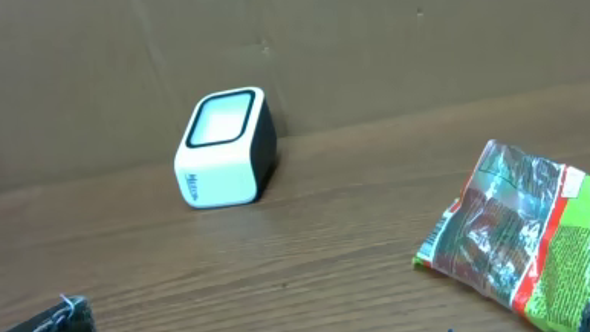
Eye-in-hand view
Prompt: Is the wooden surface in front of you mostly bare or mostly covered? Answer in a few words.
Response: Mostly bare

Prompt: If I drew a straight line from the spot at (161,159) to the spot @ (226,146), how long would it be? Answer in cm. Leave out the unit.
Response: 23.2

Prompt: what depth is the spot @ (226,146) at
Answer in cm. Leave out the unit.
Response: 52.2

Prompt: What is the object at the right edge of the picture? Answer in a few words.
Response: A shiny plastic packet

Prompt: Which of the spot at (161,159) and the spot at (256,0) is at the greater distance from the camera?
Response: spot at (161,159)

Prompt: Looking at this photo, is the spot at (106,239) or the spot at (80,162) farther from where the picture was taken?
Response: spot at (80,162)

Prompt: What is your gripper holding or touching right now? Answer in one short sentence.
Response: My gripper doesn't appear to be holding or touching anything.

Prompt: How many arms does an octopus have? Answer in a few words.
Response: Eight arms

